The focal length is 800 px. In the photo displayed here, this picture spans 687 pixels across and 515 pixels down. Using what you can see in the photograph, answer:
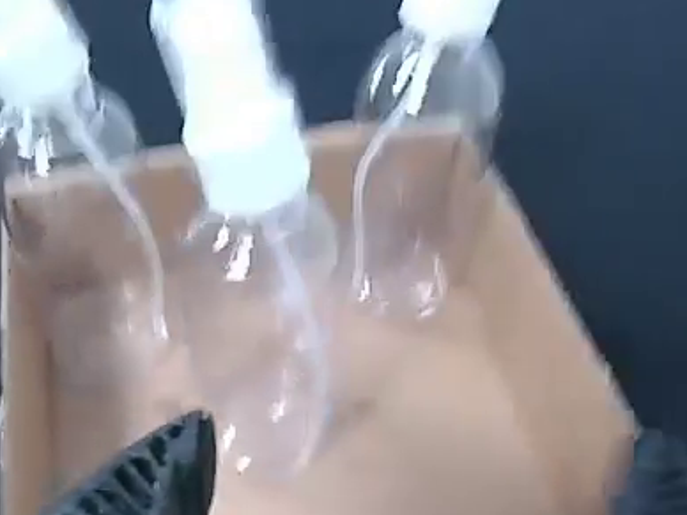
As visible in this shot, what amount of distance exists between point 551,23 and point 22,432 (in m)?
0.278

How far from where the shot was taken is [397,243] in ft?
0.845

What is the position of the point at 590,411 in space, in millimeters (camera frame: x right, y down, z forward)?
(63, 40, 210)

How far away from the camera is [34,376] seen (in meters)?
0.219

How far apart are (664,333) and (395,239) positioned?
97 mm

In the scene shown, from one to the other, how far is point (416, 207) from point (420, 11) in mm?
62

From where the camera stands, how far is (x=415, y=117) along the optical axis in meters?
0.224

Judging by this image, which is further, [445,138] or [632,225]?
[632,225]

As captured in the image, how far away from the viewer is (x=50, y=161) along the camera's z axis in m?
0.199

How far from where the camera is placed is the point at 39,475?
0.205 meters

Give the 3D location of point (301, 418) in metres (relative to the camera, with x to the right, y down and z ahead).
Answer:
(-0.013, 0.049, 0.242)

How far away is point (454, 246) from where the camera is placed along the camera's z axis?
0.266 m

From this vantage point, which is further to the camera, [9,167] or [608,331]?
[608,331]

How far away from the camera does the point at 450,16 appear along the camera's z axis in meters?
0.206

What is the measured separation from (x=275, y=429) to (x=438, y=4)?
0.127m

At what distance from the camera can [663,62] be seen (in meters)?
0.351

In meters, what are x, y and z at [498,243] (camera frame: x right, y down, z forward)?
(0.047, -0.004, 0.249)

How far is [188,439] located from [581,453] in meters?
0.137

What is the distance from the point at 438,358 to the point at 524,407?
0.031m

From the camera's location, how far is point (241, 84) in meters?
0.146
